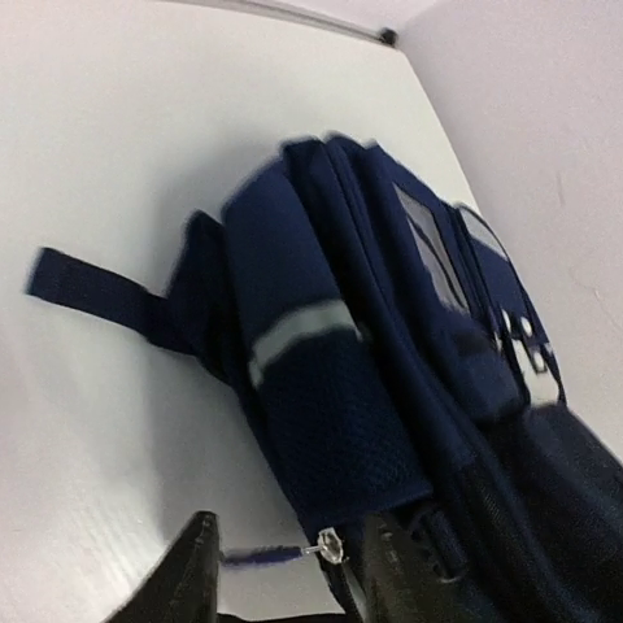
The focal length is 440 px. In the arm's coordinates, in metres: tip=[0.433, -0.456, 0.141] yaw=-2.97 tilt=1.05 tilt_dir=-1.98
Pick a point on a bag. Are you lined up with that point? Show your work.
Bag: pixel (386, 349)
Where the gripper would land if lowered straight down: (110, 487)
Gap right in the picture ≈ 0.065 m
Gap up in the picture ≈ 0.059 m
Picture right, in the arm's axes = (cos(yaw), sin(yaw)) = (cos(-2.97), sin(-2.97)) = (-0.985, -0.171)
Picture up, in the arm's axes = (-sin(yaw), cos(yaw)) = (0.171, -0.985)
Move = gap right × picture right + gap up × picture up = 0.065 × (-0.985, -0.171) + 0.059 × (0.171, -0.985) = (-0.054, -0.069) m
Target = tip + move = (0.433, -0.456) + (-0.054, -0.069) = (0.379, -0.525) m
Distance to move = √((-0.054)² + (-0.069)²) = 0.088 m
Lined up (within 0.02 m)? 0.088 ≥ 0.02, so no
